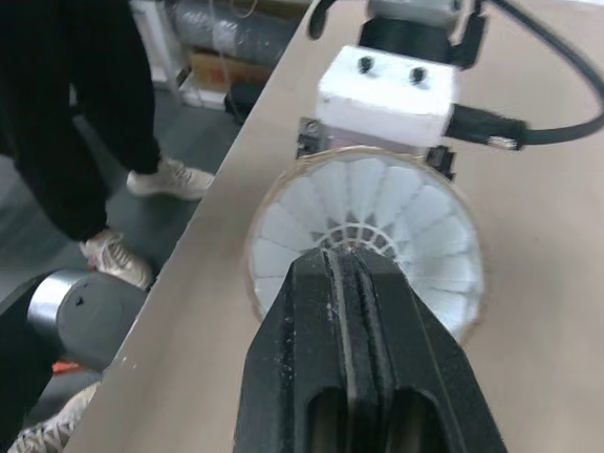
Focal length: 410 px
How far back from the shuttlecock at <407, 217> is point <101, 251> along the optical axis? Answer in millimetres. Roughly 874 millimeters
Can you estimate how far the shuttlecock at <407, 217> is from point <52, 353>? Answer in millimetres. Roughly 354 millimeters
How far is point <52, 353> from where the picture was taken? Answer in millimetres. Roughly 356 millimeters
Say whether point <182, 26> sits closer to the lens than point <172, 363> does. Return a boolean. False
Can you measure point <182, 322> to point <365, 263>? Answer in millimetres. Roughly 177 millimeters
Which has the larger distance to the camera, point <182, 322> or point <365, 263>? Point <182, 322>
What's the depth of point <367, 342> in this frame? Answer in millimetres. Roughly 63 millimeters
